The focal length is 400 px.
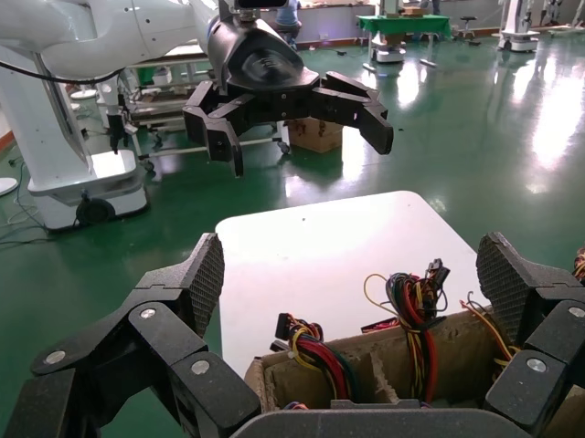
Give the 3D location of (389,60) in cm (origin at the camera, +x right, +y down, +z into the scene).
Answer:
(121.2, -196.5, 487.2)

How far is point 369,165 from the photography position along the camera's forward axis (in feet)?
8.276

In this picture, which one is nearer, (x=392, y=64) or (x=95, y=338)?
(x=95, y=338)

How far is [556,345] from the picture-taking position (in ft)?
0.269

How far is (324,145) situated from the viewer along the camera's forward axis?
2.727 metres

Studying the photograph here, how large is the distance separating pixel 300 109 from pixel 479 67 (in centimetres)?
484.6

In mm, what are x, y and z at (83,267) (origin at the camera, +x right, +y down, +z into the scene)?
(-899, 212, 1785)

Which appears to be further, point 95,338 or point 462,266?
point 462,266

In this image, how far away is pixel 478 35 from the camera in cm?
557.7

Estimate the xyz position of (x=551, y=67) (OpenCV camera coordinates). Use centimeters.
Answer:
(293.2, -172.5, 428.9)

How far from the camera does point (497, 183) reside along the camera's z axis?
2.236 metres

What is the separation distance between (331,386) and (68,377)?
1.004 ft

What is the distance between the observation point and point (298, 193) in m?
2.272

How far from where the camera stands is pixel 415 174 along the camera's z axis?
237.9 centimetres

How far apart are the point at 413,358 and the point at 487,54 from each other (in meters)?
5.601

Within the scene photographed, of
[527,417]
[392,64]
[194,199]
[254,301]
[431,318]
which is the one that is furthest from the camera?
[392,64]

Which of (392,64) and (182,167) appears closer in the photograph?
(182,167)

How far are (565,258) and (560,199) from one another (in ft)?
1.804

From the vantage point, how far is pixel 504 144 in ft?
8.759

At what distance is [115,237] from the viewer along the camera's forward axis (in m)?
1.966

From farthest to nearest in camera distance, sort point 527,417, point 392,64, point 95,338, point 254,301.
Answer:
point 392,64 → point 254,301 → point 95,338 → point 527,417

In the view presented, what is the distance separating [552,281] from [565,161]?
287.1cm

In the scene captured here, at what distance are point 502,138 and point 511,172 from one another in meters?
0.554
